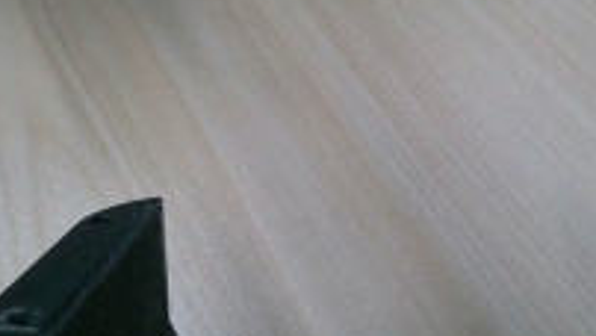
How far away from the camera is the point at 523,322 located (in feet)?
0.409

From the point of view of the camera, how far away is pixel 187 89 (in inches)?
6.63

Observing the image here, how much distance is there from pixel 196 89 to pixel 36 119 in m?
0.042

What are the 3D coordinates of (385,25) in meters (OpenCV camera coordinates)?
(0.023, -0.038, 0.171)

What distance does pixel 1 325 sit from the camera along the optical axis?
0.065m

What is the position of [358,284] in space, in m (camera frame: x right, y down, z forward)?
(0.013, 0.025, 0.134)

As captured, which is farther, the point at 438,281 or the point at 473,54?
the point at 473,54

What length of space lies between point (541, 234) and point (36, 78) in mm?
135

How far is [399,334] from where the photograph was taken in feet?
0.416

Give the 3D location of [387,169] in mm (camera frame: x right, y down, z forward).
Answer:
(21, 0, 148)

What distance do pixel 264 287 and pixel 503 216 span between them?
0.177ft

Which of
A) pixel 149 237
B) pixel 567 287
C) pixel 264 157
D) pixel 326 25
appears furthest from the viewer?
pixel 326 25

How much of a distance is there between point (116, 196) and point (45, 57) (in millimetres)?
53

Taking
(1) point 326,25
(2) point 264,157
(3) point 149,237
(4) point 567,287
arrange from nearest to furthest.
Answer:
(3) point 149,237, (4) point 567,287, (2) point 264,157, (1) point 326,25

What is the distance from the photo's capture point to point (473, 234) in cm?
13.6

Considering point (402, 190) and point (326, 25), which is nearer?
point (402, 190)

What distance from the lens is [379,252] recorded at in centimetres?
13.7

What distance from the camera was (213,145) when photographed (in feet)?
0.518

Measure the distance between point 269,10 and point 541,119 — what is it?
3.11 inches

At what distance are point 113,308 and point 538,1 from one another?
139 mm

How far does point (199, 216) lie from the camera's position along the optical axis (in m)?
0.148

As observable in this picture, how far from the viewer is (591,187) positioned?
138 millimetres

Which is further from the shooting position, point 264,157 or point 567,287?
point 264,157
